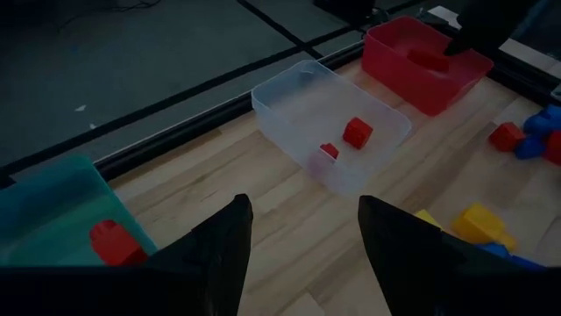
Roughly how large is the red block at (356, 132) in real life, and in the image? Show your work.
Physical size ~ 3.7 cm
Endpoints: (349, 144), (364, 122)
Size in pixels = sqrt((364 - 349)**2 + (144 - 122)**2) = 27 px
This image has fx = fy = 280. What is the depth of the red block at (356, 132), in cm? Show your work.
Distance from the camera = focal length * physical size / size in pixels = 280 * 3.7 / 27 = 38.4 cm
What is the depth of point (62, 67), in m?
1.77
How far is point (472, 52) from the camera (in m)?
0.47
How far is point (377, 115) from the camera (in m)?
0.39
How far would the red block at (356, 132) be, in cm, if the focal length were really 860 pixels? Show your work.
Distance from the camera = focal length * physical size / size in pixels = 860 * 3.7 / 27 = 117.9 cm
